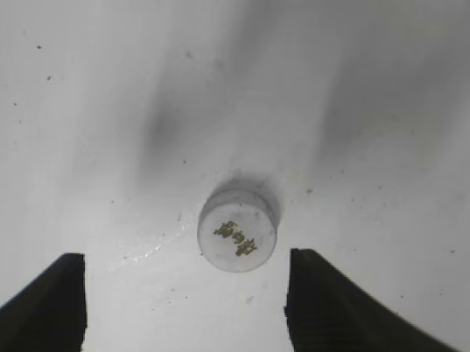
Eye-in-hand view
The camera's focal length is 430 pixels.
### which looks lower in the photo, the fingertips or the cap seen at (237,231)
the fingertips

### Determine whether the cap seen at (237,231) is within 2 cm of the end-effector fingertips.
no

